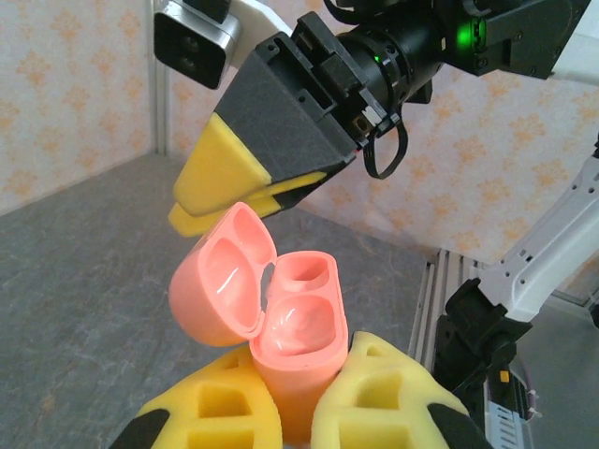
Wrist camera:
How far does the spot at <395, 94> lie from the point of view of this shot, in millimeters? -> About 208mm.
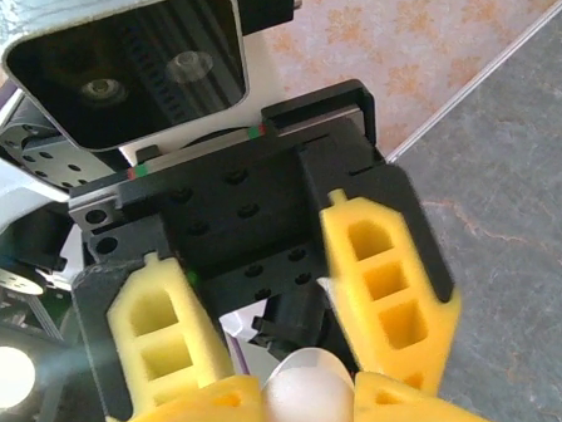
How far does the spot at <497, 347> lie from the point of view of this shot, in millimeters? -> About 436mm.
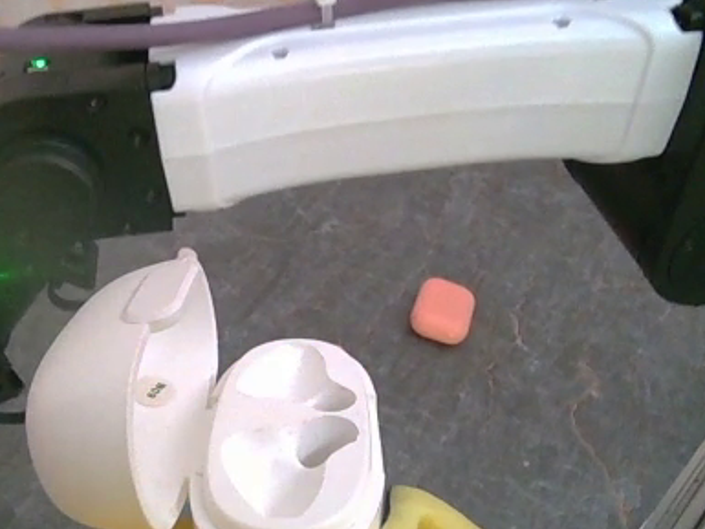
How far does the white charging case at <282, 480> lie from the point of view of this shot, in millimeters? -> About 78mm.
